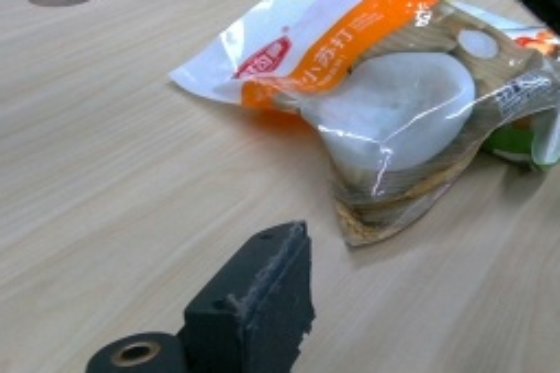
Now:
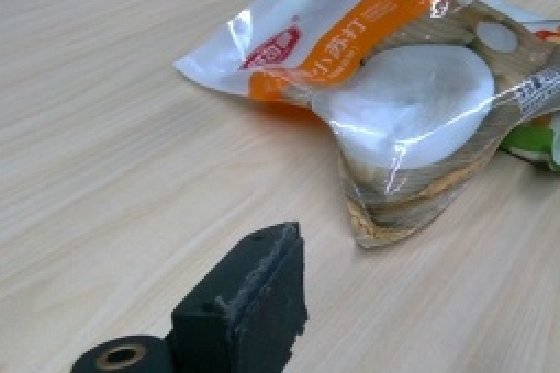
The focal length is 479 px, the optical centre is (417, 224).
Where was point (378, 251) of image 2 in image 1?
[366, 249]
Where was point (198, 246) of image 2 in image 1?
[193, 248]
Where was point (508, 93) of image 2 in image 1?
[488, 97]
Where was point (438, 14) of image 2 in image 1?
[422, 23]
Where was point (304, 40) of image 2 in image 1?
[293, 50]
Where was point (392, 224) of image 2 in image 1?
[378, 224]
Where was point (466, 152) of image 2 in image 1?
[449, 154]
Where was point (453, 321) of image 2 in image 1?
[437, 314]
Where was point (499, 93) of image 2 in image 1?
[480, 97]
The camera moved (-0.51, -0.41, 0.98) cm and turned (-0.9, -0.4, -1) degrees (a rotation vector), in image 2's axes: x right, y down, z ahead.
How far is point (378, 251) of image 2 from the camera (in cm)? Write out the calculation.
In image 1: (366, 249)
Lens distortion: small
Without the rotation = (366, 249) rotated by (0.9, 0.4, 1) degrees = (369, 241)
Parallax in y = 241 − 251 = -10 px
Pixels from centre = 241 − 224 = 17 px
Depth = (focal length × move down − pixels from centre × move ahead) ÷ parallax = (479 × (-0.41) − 17 × 0.98) ÷ (-10) = (-196.39 − 16.66) ÷ (-10) = -213.05 ÷ (-10) = 21.3 cm
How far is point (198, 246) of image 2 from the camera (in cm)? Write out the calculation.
In image 1: (193, 248)
Lens distortion: small
Without the rotation = (193, 248) rotated by (0.9, 0.4, 1) degrees = (197, 237)
Parallax in y = 237 − 246 = -9 px, too small to triangulate
Depth ≈ 20.8 cm
